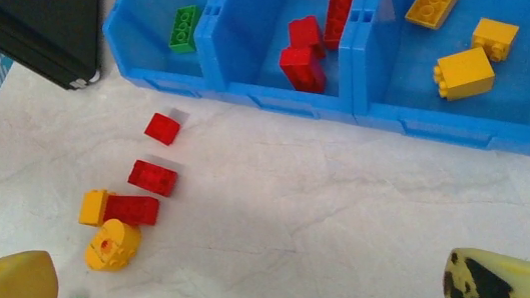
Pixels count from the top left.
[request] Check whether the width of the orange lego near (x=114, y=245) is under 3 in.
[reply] Yes.
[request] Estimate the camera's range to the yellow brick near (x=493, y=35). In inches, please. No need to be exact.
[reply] Approximately 14 in.
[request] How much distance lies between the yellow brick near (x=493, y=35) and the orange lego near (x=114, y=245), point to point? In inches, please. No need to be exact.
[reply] Approximately 17 in.
